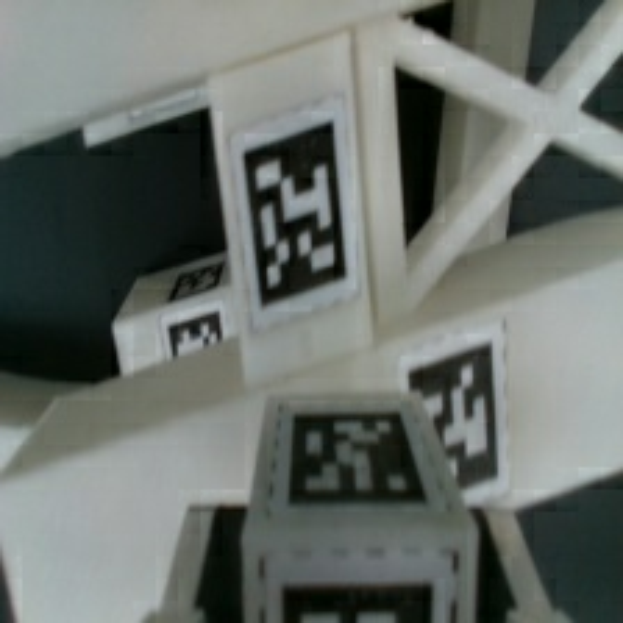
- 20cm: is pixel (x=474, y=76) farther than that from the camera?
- no
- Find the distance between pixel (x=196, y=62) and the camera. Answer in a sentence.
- Measured from the camera, pixel (x=196, y=62) is 9.4cm away.
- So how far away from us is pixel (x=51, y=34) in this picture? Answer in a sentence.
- Seen from the camera, pixel (x=51, y=34) lies at a depth of 9.1cm.
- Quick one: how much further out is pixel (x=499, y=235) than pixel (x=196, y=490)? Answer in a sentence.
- The range offset of pixel (x=499, y=235) beyond pixel (x=196, y=490) is 6.4cm.
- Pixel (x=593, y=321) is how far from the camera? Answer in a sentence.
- In this image, the depth of pixel (x=593, y=321) is roughly 10.8cm.
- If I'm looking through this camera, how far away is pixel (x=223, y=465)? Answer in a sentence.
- The depth of pixel (x=223, y=465) is 10.5cm.
